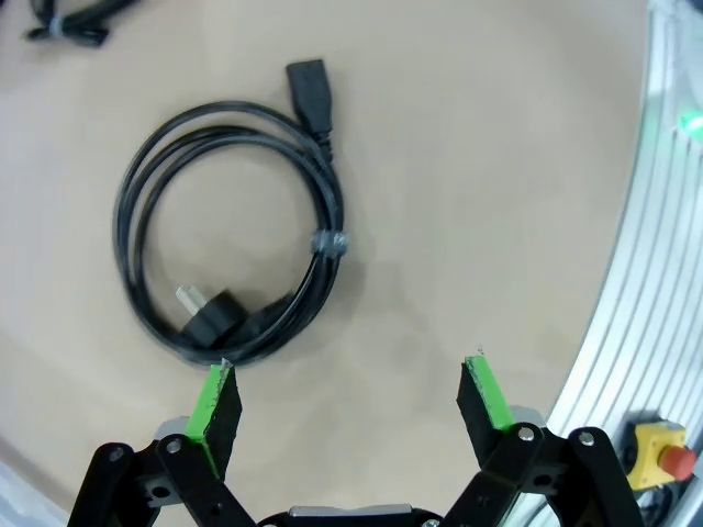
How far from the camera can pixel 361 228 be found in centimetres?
23.6

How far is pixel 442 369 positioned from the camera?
0.242 m

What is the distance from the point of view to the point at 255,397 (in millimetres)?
245

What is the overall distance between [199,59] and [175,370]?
0.211m

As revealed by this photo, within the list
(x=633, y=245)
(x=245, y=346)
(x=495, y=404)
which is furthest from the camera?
(x=633, y=245)

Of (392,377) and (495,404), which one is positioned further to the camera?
(392,377)

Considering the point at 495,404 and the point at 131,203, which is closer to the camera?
the point at 495,404

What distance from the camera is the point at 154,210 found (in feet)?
0.778

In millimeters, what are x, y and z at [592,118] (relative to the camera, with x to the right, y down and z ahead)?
(168, -106, 227)

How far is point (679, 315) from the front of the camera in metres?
0.384

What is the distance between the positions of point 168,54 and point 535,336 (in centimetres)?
31.5

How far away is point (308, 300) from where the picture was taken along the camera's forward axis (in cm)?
21.9

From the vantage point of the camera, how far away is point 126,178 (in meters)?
0.228

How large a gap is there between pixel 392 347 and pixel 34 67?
371mm

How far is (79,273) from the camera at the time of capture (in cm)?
24.1

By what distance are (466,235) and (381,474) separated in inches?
6.66

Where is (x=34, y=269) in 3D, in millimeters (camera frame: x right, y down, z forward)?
(-247, -1, 242)

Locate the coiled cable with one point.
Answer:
(332, 202)
